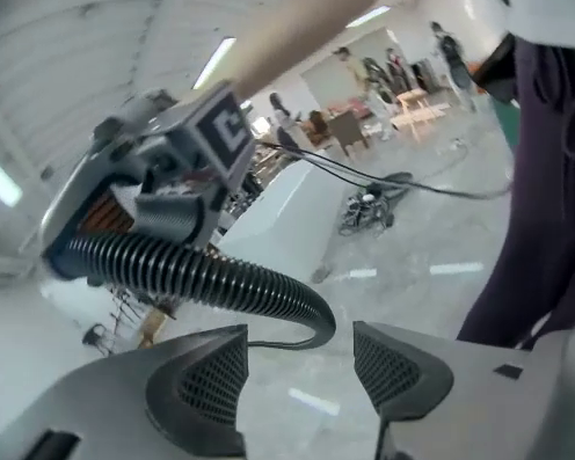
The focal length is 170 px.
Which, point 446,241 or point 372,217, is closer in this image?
point 446,241

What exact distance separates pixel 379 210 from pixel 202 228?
55.78 inches

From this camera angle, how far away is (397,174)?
151.9 centimetres

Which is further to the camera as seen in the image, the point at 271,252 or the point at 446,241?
the point at 271,252

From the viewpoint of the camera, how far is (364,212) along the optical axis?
1.390 m

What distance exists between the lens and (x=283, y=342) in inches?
40.86

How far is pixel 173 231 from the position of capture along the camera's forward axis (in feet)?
0.395

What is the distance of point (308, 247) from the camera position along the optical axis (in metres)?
1.370

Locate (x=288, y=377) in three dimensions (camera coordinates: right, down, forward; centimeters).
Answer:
(-0.9, 84.8, 82.5)

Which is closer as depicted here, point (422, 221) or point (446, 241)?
point (446, 241)

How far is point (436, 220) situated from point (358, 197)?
0.682m

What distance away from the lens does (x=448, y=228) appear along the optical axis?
87.8 centimetres

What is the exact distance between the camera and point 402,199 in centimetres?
133.9

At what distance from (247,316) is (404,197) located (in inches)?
68.83

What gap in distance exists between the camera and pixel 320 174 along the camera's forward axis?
1.693m

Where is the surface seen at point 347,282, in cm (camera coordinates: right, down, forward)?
(40.0, 35.2, 111.0)

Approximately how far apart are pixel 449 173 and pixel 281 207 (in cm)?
154.7
